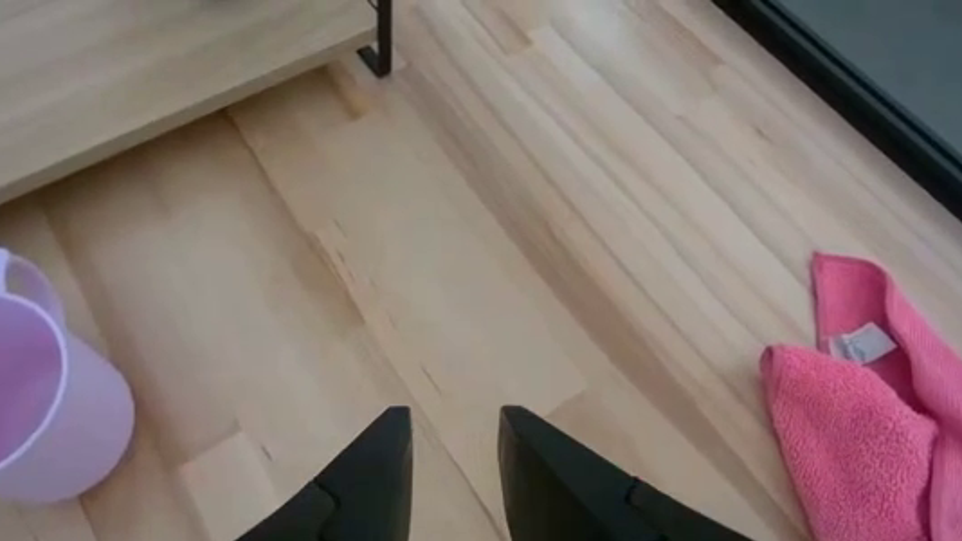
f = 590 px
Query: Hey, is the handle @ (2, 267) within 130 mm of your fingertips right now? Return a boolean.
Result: false
